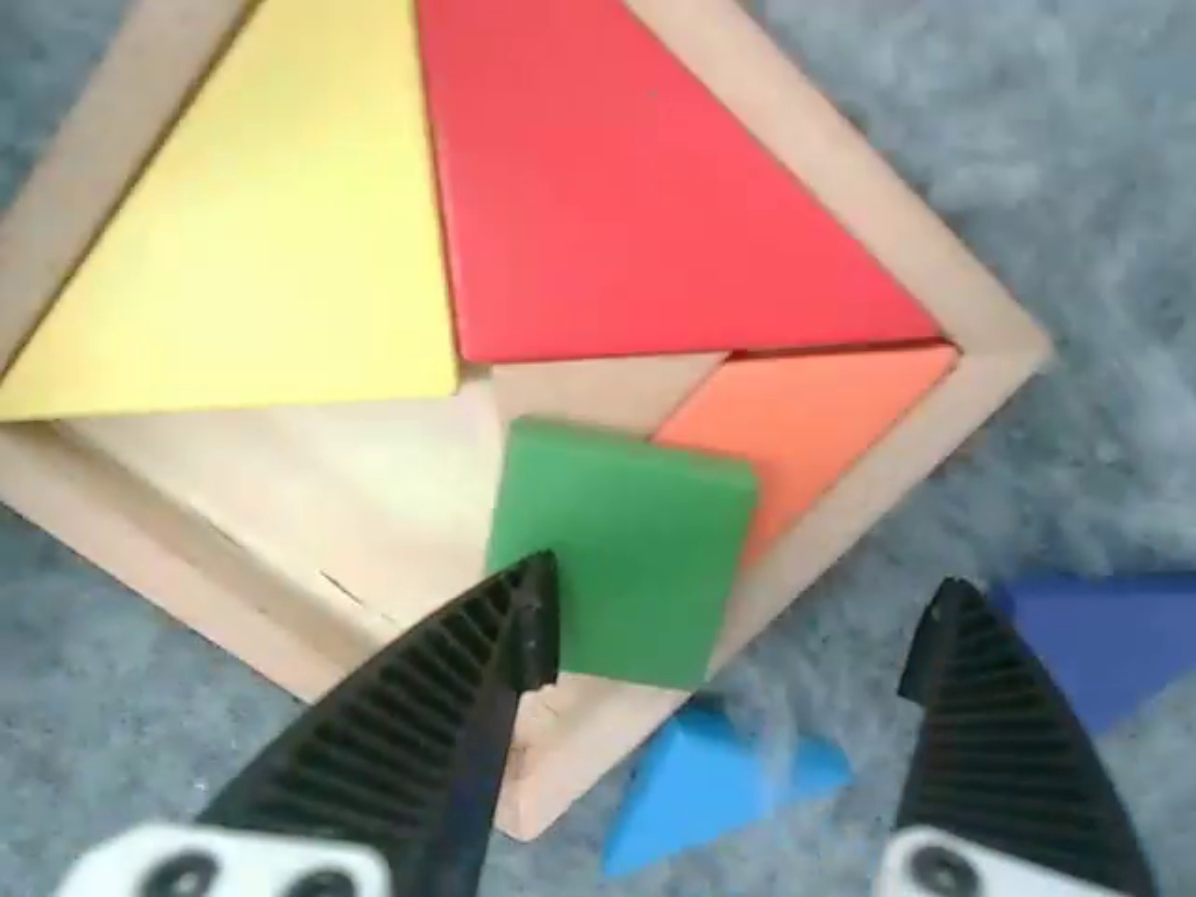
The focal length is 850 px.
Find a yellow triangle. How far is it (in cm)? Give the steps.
Position in the image: (268, 266)
Edges: (209, 77), (229, 405)
Size in the image = sqrt((229 - 209)^2 + (405 - 77)^2) = 329 px
True size ≈ 4.4 cm
Depth = focal length * true size / size in the image = 850 * 4.4 / 329 = 11.4 cm
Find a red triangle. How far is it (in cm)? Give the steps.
Position in the image: (621, 223)
Edges: (672, 57), (687, 350)
Size in the image = sqrt((687 - 672)^2 + (350 - 57)^2) = 293 px
True size ≈ 3.8 cm
Depth = focal length * true size / size in the image = 850 * 3.8 / 293 = 11.0 cm
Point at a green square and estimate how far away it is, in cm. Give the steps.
Position in the image: (645, 522)
Edges: (491, 529), (730, 582)
Size in the image = sqrt((730 - 491)^2 + (582 - 529)^2) = 245 px
True size ≈ 3.6 cm
Depth = focal length * true size / size in the image = 850 * 3.6 / 245 = 12.5 cm
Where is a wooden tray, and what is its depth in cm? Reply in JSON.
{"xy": [284, 527], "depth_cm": 13.7}
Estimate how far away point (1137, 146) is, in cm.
12.2
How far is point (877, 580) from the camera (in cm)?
14.5
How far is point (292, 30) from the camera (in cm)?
10.8
